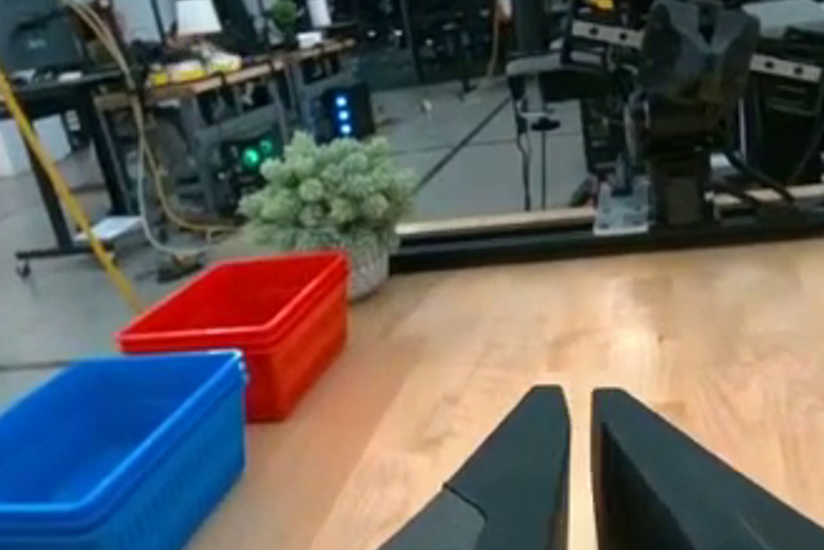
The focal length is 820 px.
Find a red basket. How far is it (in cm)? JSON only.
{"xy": [287, 335], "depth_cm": 53.1}
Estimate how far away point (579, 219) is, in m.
0.829
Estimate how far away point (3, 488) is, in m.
0.422
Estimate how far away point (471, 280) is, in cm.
75.9
